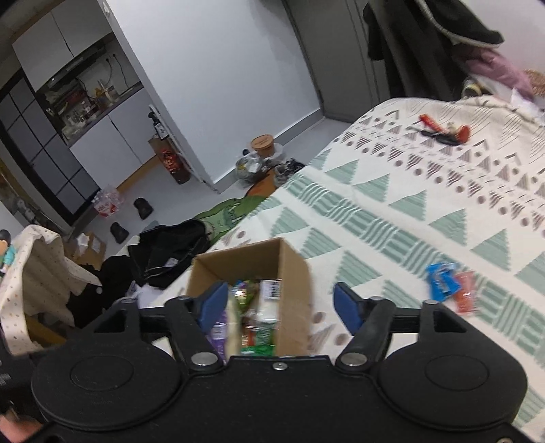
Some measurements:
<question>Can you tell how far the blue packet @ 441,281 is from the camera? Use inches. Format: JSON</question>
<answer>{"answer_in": 10.8}</answer>
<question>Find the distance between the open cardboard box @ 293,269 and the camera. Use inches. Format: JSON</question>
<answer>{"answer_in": 12.1}</answer>
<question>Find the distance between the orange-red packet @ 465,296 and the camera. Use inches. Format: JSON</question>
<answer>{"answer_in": 9.8}</answer>
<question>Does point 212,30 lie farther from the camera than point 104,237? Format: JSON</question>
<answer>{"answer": false}</answer>
